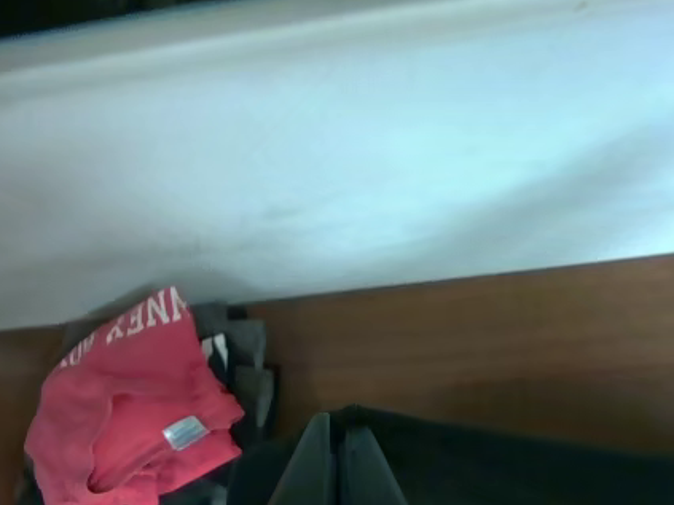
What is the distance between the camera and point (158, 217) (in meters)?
0.578

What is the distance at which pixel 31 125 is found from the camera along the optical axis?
1.556 ft

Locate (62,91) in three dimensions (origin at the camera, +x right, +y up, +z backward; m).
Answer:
(-0.238, 0.139, -0.450)

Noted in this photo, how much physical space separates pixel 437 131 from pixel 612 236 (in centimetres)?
29.6

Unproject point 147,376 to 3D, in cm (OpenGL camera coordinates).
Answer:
(-19.7, -12.9, -53.7)

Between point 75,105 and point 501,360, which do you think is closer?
point 75,105

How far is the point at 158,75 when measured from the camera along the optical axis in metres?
0.441

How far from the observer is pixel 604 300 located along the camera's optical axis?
64.2cm

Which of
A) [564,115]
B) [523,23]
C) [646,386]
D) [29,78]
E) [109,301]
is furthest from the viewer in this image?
[109,301]

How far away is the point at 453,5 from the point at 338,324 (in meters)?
0.408

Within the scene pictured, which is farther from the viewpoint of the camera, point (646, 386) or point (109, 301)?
point (109, 301)

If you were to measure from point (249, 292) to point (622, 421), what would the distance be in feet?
1.551

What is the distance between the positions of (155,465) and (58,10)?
415mm

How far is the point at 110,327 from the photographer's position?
584 mm

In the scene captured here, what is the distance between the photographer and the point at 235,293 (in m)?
0.703

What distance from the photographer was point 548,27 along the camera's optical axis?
0.414 meters

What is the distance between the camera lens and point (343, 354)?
65.3 centimetres

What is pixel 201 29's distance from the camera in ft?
1.395

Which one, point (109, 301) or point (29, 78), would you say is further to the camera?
point (109, 301)

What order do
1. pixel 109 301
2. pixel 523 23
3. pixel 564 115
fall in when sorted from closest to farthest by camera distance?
pixel 523 23 → pixel 564 115 → pixel 109 301

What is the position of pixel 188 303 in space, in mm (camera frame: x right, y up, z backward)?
(-205, -71, -720)

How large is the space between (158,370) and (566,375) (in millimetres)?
457

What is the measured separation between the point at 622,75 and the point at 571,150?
0.287 feet
